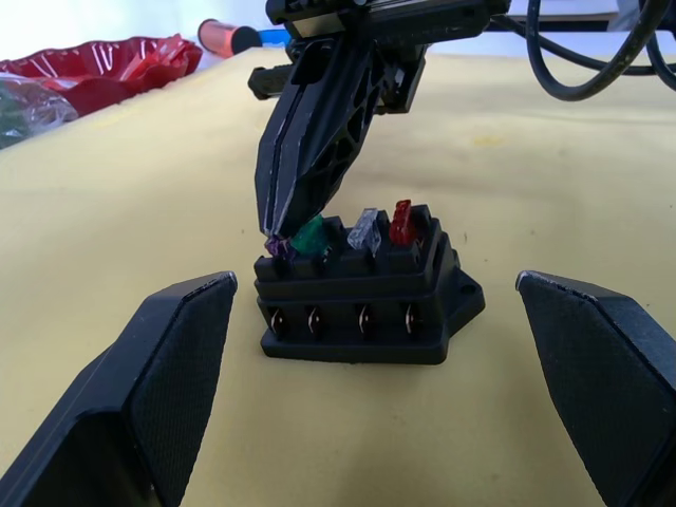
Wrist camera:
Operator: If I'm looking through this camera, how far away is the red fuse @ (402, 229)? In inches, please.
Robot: The red fuse @ (402, 229) sits about 5.2 inches away.
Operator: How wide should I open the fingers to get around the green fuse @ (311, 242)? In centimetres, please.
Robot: Approximately 1.2 centimetres.
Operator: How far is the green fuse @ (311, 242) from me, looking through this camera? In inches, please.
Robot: Depth: 5.5 inches.
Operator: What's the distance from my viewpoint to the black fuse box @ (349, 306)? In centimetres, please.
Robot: It's 13.7 centimetres away.
